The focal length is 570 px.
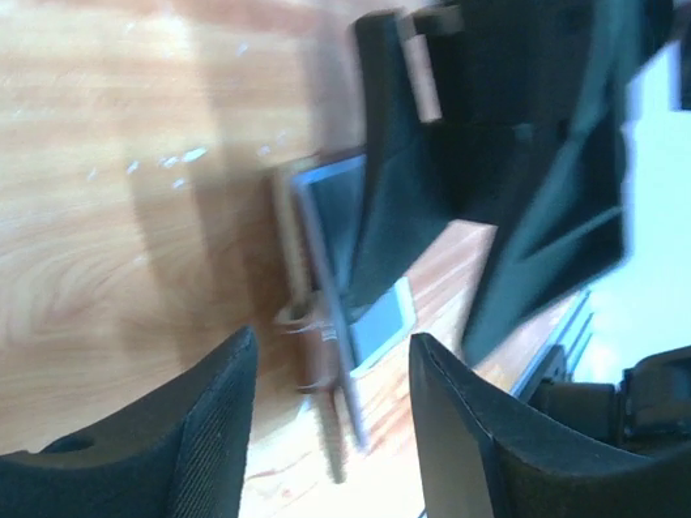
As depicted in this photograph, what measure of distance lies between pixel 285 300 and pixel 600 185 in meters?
0.128

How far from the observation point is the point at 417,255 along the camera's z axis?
250 mm

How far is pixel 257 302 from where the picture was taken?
0.723 ft

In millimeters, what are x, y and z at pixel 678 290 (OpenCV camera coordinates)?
(419, 40, 710)

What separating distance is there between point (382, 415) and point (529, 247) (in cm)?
13.6

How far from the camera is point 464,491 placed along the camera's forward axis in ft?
0.288

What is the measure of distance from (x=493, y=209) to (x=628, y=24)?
0.310 ft

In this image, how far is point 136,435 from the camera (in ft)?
0.260

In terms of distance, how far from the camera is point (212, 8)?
0.213m

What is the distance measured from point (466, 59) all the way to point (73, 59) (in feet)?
0.456

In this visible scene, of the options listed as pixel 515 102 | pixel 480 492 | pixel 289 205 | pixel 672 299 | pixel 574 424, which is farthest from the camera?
pixel 672 299

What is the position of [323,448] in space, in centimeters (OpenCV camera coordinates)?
(-1.0, 8.4, 24.7)

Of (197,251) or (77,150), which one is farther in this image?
(197,251)

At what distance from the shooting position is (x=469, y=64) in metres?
0.218

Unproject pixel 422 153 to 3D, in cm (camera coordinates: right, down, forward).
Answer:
(3.2, -4.4, 23.9)

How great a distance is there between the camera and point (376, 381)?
28.8 cm

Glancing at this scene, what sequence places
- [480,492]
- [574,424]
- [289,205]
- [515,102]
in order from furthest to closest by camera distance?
1. [574,424]
2. [289,205]
3. [515,102]
4. [480,492]

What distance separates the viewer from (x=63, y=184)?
0.158m

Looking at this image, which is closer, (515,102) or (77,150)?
(77,150)

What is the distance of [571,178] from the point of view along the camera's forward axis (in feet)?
0.653

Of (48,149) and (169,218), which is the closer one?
(48,149)

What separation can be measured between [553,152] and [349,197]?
0.098m

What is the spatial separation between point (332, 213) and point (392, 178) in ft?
0.104
